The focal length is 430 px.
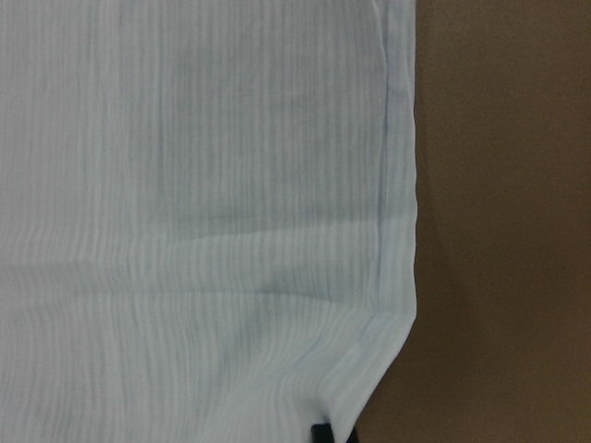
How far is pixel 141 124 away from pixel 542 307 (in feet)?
0.725

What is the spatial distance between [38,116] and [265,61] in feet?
0.433

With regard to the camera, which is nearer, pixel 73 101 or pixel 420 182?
pixel 420 182

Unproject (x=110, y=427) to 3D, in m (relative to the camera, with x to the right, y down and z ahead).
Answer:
(-0.099, 0.111, 0.227)

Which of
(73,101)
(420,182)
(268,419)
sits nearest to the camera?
(268,419)

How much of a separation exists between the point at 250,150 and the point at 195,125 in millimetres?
33

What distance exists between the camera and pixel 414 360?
207mm

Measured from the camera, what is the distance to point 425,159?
0.685 ft

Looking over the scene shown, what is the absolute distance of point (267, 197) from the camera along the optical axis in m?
0.219

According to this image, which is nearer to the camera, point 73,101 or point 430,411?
point 430,411

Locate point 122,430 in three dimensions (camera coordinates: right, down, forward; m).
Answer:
(-0.092, 0.112, 0.226)

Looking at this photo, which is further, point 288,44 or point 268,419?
point 288,44

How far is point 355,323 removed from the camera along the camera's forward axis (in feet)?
0.681

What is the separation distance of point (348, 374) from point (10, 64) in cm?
24.9

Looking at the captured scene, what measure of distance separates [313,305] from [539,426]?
120mm

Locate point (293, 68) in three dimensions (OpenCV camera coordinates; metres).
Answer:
(-0.002, -0.077, 0.218)

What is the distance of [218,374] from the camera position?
218 mm

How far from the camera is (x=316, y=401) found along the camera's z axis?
179 mm

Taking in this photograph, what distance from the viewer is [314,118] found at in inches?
8.51

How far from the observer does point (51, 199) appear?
9.28 inches

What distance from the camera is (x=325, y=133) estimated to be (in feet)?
0.706

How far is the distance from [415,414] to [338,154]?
13.3 centimetres

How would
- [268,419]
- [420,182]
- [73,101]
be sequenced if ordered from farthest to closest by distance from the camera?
[73,101], [420,182], [268,419]
